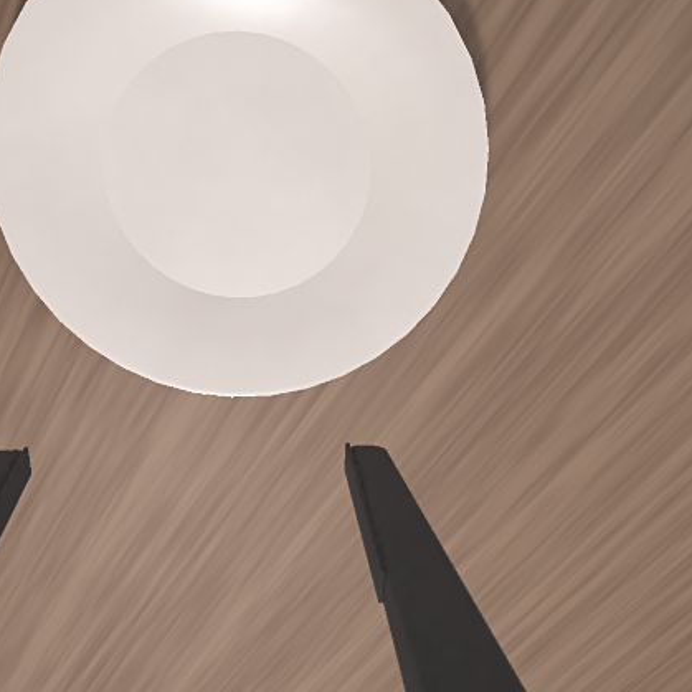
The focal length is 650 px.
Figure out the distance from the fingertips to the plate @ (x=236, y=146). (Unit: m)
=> 0.134 m
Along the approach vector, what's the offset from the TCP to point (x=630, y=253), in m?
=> 0.124 m
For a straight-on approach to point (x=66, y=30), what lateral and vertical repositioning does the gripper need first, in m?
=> left: 0.044 m, then up: 0.081 m
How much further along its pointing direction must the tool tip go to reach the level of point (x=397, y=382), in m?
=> 0.132 m
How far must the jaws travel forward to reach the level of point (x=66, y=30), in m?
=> 0.118 m
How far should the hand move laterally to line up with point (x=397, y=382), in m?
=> right: 0.075 m
